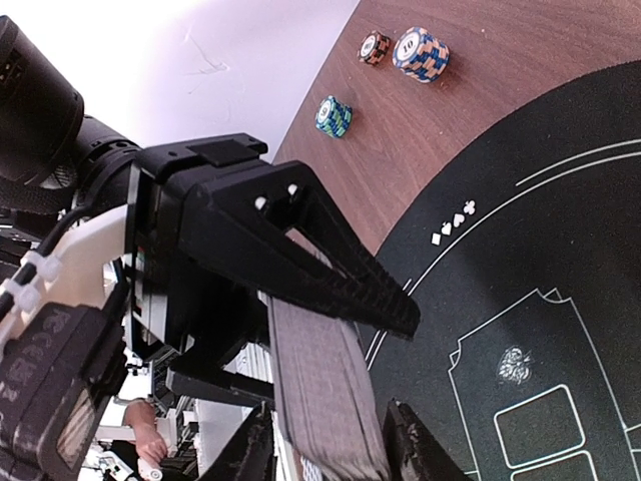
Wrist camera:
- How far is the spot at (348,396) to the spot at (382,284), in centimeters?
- Straight line: 4.7 cm.
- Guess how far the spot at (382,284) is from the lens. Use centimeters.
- 11.7 cm or so.
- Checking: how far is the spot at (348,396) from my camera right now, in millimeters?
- Maybe 80 mm.
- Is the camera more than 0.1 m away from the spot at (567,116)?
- yep
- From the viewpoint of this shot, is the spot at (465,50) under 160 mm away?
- nope
